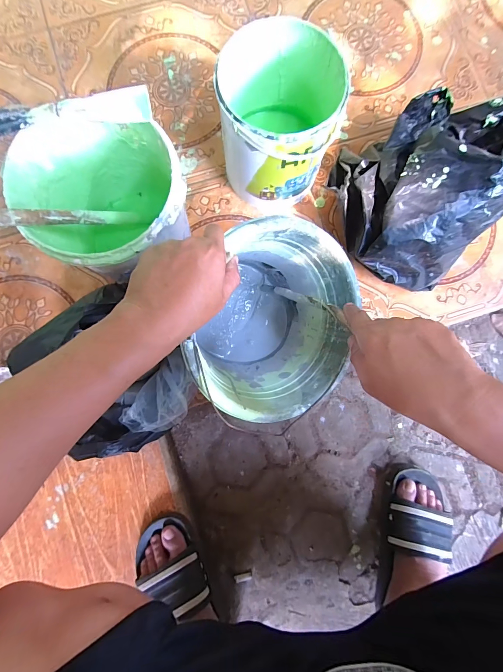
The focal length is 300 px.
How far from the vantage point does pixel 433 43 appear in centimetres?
61.8

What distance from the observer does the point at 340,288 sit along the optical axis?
1.390 ft

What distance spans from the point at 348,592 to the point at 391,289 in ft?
1.79

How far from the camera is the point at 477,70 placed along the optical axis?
24.10 inches

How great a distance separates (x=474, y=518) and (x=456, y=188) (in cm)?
56.1

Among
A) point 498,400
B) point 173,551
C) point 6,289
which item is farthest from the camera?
point 6,289

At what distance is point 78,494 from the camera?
1.703 feet

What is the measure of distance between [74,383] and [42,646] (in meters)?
0.16

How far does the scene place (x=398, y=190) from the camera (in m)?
0.43

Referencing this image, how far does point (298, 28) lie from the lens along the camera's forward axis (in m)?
0.42

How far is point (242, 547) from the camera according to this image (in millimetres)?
540

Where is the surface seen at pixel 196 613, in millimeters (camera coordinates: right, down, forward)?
(-81, 408, 446)

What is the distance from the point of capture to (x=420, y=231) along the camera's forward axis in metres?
0.43

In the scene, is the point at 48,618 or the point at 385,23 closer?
the point at 48,618

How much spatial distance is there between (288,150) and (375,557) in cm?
68.3

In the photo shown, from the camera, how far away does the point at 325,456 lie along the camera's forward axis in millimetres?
559

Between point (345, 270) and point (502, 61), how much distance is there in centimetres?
64.4

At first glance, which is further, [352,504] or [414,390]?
[352,504]

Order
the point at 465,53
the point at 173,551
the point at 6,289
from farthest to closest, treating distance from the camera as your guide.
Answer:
the point at 465,53 → the point at 6,289 → the point at 173,551

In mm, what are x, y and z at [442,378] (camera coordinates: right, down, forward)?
(143, 32, 228)

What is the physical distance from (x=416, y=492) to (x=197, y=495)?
384 mm

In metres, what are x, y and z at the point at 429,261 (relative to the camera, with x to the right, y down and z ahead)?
(0.282, -0.117, 0.480)

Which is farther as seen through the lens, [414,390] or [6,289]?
[6,289]
